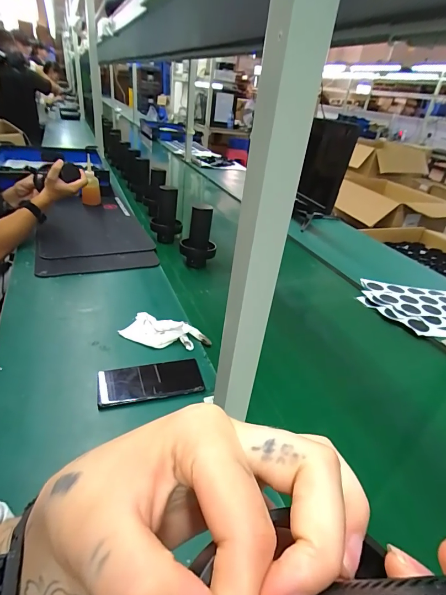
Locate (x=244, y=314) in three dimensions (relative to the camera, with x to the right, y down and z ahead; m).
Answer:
(0.025, 0.020, 0.393)

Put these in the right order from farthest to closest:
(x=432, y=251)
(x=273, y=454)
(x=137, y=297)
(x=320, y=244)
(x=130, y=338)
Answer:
(x=432, y=251) → (x=320, y=244) → (x=137, y=297) → (x=130, y=338) → (x=273, y=454)

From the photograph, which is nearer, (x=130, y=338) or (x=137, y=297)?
(x=130, y=338)

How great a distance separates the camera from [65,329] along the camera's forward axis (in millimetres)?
621

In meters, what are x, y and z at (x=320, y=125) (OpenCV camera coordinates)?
(0.585, -1.032, 2.009)

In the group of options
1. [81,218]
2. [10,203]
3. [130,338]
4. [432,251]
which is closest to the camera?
[130,338]

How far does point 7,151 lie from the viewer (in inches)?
54.17

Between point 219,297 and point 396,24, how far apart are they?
65.5cm

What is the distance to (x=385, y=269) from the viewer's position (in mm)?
1125

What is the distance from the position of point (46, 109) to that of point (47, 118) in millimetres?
59

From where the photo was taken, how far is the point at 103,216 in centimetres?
109.2

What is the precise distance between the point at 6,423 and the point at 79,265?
437 mm

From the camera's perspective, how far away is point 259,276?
0.36 m

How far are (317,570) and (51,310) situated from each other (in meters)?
0.68

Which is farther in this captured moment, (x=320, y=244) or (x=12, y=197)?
(x=320, y=244)

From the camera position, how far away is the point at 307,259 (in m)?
1.06

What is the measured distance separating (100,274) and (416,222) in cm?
159.8

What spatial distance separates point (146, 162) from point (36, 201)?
0.44 meters

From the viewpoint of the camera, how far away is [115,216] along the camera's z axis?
110.0cm

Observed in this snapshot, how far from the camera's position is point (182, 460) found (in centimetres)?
12.2

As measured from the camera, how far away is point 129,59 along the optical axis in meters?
2.21

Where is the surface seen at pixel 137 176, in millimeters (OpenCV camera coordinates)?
(-330, -469, 1295)

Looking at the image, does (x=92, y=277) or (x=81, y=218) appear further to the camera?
(x=81, y=218)
